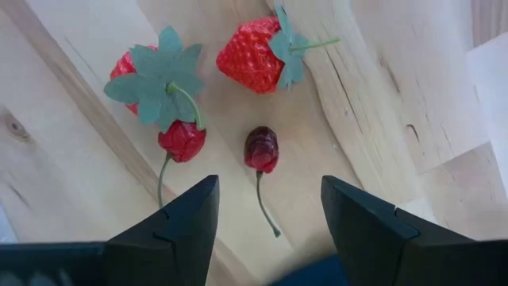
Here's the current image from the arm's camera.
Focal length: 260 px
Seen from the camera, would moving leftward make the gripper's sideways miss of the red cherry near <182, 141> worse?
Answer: No.
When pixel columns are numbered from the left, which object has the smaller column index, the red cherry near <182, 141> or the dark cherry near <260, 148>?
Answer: The red cherry.
